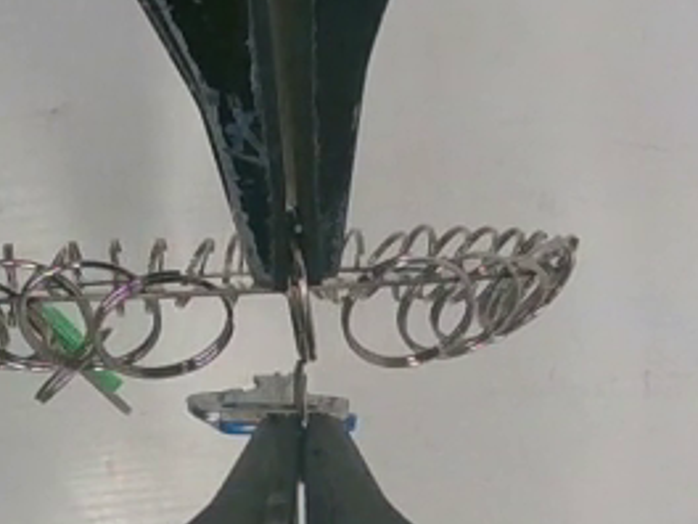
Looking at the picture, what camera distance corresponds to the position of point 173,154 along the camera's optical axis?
36.8 centimetres

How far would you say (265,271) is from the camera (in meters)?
0.151

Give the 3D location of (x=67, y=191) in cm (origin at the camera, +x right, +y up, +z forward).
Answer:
(-9.8, 2.4, 35.7)

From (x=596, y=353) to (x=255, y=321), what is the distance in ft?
0.455

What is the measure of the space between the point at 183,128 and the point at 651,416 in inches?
8.59

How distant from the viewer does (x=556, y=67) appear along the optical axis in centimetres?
41.2

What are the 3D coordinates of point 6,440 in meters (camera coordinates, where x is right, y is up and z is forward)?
(-0.119, -0.062, 0.350)

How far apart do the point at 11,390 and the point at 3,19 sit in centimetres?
12.7

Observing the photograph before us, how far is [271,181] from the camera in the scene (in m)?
0.140

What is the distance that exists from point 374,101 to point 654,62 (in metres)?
0.121

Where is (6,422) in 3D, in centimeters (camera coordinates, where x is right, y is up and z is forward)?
(-11.9, -5.5, 35.0)

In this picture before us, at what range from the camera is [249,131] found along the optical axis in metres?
0.133

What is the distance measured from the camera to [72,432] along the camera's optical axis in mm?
356

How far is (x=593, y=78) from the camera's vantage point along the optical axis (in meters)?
0.417

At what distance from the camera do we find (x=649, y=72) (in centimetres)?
42.5

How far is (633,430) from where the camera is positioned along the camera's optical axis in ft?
1.368

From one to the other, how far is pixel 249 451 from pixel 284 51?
50 millimetres

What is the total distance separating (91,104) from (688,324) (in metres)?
0.251
